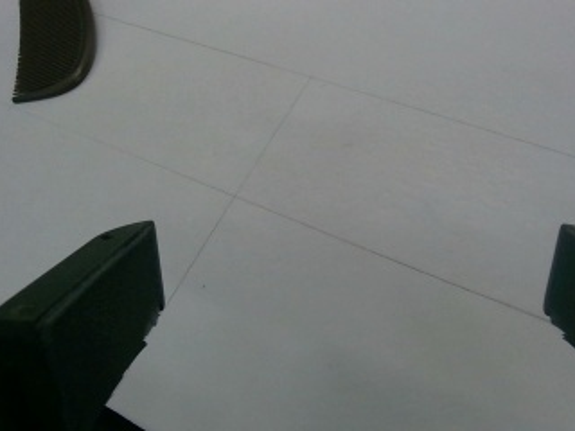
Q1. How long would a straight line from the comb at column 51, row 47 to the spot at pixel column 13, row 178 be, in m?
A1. 0.099

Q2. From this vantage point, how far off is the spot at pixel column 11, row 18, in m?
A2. 0.297

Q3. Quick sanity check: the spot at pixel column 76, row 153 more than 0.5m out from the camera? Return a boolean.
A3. False

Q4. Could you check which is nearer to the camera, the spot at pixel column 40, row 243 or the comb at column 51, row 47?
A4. spot at pixel column 40, row 243

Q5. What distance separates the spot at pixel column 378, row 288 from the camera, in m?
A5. 0.176

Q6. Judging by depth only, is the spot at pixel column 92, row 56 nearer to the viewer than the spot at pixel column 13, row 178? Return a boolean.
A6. False

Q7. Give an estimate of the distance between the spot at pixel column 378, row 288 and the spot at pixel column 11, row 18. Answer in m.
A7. 0.322

